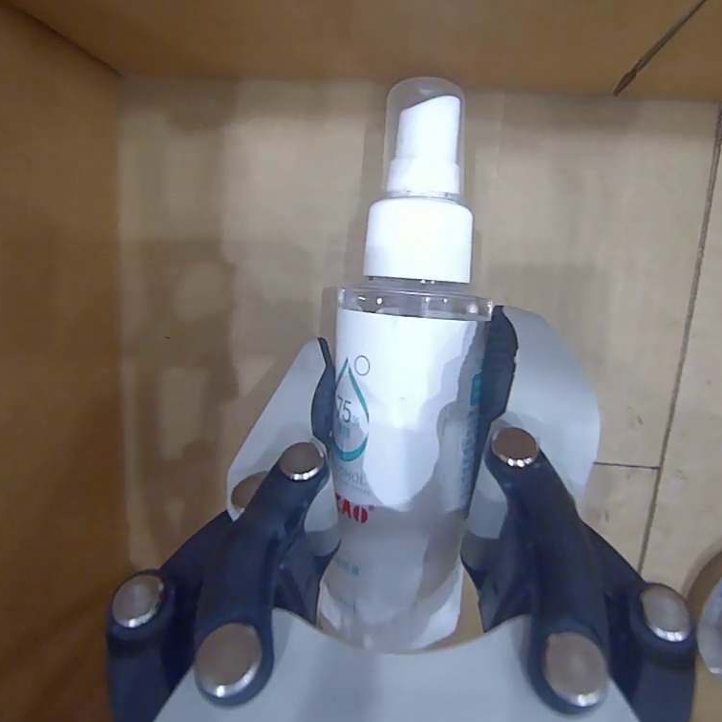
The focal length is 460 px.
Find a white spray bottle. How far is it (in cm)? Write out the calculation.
Position in the image: (411, 329)
Endpoints: (335, 358), (479, 370)
Apparent span = √((479 − 335)² + (370 − 358)²) = 144 px
Real span ≈ 3.4 cm
Depth = focal length × real span ÷ apparent span = 460 × 3.4 ÷ 144 = 10.9 cm
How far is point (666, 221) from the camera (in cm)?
13.0
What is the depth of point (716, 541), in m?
0.143
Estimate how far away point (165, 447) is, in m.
0.144
